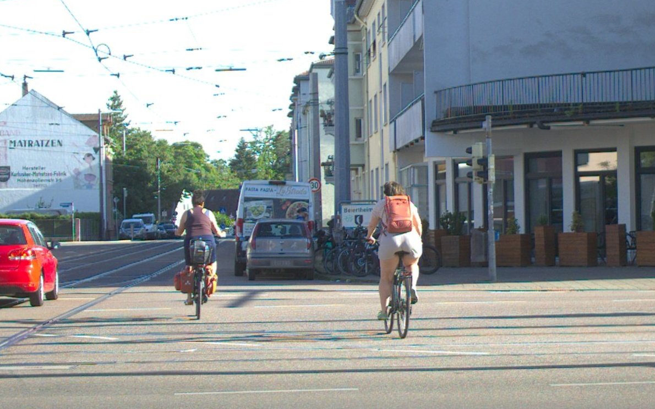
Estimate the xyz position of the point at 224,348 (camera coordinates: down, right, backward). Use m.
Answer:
(1.49, -1.07, -19.64)

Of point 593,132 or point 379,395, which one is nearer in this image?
point 379,395

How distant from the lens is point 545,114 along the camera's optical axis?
155ft

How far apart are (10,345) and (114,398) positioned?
21.6 ft

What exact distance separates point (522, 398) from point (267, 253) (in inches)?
1194

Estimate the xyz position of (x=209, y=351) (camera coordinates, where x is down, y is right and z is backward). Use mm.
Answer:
(1513, -1222, -19590)

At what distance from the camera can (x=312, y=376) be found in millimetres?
16511

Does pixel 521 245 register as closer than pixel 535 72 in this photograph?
Yes

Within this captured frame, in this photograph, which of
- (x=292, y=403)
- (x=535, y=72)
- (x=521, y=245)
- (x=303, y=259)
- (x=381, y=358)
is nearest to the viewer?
(x=292, y=403)

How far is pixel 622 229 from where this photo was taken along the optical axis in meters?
49.5

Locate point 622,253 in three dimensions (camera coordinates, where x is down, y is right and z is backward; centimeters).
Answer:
(128, 776, -4938)

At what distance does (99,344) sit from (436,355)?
4.10 m

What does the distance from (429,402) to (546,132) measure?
38.0 meters

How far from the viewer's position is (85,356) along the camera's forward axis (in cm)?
1899

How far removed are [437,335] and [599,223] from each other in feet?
83.1

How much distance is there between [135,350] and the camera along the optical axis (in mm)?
19716

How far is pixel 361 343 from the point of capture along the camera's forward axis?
2019 cm

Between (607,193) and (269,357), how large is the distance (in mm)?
39781

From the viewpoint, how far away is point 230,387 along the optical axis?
1559 cm

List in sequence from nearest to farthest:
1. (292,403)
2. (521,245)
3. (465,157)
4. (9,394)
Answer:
(292,403)
(9,394)
(521,245)
(465,157)

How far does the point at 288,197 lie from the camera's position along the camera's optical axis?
4876cm

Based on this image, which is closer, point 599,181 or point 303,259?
point 303,259

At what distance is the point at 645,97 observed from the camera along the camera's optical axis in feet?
171
